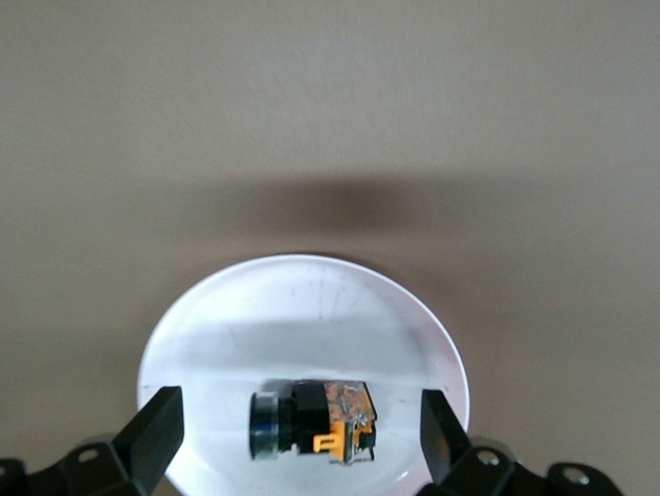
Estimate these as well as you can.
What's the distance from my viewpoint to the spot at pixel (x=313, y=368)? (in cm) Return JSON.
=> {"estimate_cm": 23.8}
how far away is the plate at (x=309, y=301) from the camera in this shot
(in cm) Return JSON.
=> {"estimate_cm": 22.6}
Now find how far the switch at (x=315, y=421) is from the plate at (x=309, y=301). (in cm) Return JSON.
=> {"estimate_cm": 6.3}
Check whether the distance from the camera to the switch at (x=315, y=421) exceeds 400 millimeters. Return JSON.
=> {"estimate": false}
